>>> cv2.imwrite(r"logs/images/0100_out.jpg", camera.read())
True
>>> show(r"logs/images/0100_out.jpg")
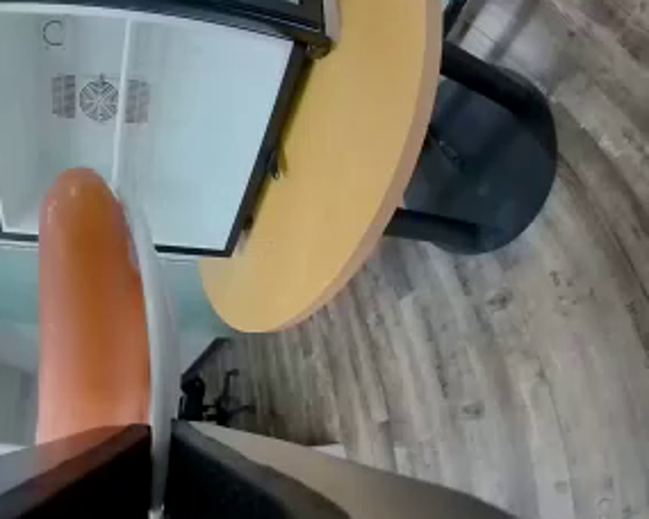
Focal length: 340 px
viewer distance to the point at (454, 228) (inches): 40.2
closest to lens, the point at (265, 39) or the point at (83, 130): point at (265, 39)
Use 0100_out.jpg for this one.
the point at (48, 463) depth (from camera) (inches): 2.2
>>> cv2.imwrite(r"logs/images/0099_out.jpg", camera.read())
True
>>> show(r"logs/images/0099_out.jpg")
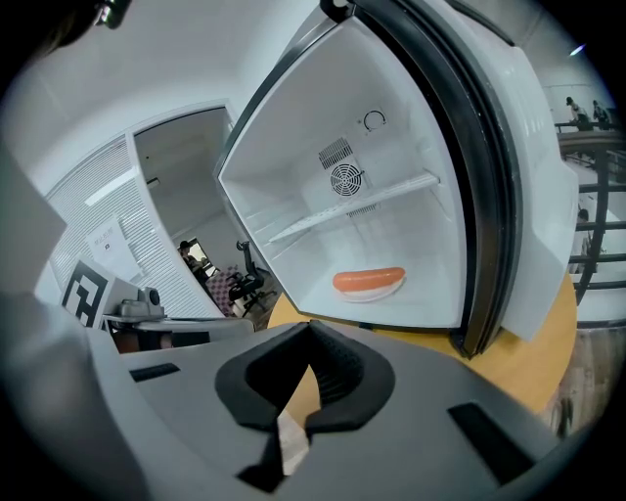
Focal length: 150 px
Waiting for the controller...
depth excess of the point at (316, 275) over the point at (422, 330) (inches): 10.7
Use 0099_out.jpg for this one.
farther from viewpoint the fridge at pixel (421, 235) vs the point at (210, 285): point at (210, 285)
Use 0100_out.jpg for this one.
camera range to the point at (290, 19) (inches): 14.6
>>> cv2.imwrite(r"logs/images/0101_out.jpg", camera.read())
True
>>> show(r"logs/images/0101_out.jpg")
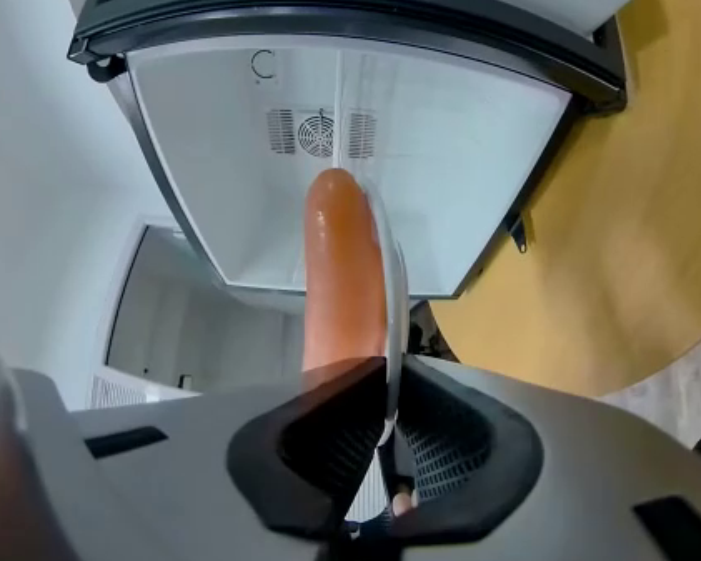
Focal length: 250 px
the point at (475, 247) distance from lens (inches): 13.0
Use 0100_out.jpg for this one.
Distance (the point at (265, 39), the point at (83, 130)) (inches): 16.2
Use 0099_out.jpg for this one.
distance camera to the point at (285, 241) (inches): 15.9
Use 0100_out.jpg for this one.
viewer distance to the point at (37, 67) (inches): 16.2
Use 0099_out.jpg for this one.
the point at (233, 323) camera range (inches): 4.9
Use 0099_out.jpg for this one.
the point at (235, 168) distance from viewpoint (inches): 11.3
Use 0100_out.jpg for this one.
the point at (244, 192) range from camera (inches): 21.7
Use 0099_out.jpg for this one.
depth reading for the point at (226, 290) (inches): 92.2
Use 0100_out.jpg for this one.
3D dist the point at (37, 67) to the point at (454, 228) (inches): 42.0
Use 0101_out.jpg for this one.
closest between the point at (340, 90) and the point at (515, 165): point at (515, 165)
